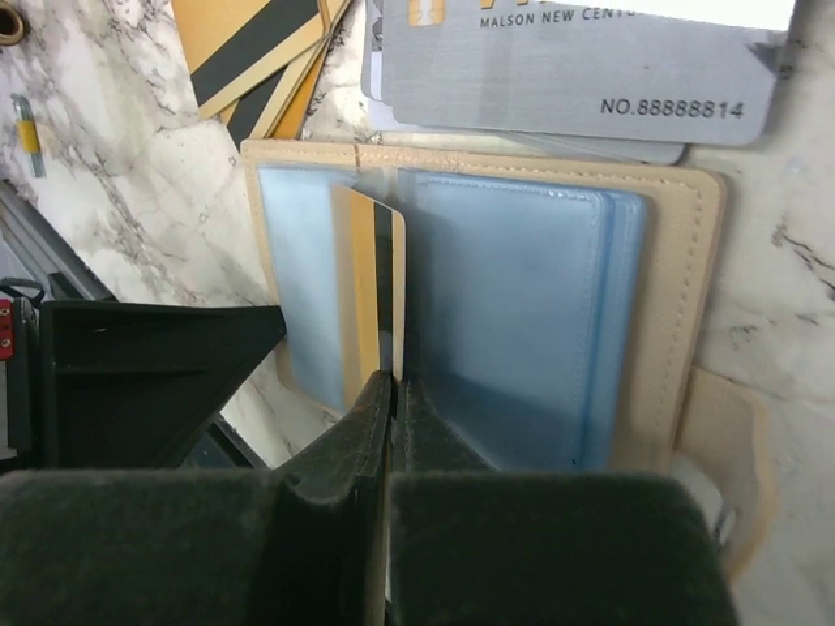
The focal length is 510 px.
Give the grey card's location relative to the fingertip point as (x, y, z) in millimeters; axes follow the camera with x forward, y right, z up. (-48, 37, 69)
